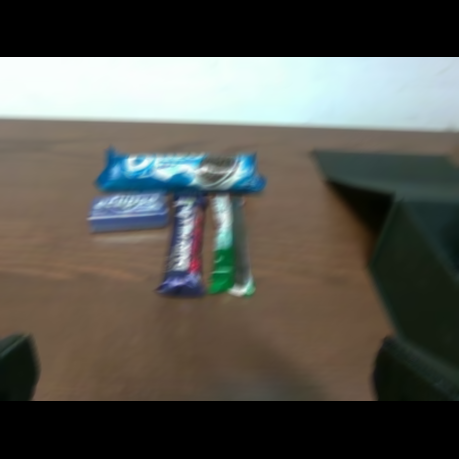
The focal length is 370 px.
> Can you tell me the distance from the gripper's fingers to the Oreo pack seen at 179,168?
Around 33.1 cm to the Oreo pack seen at 179,168.
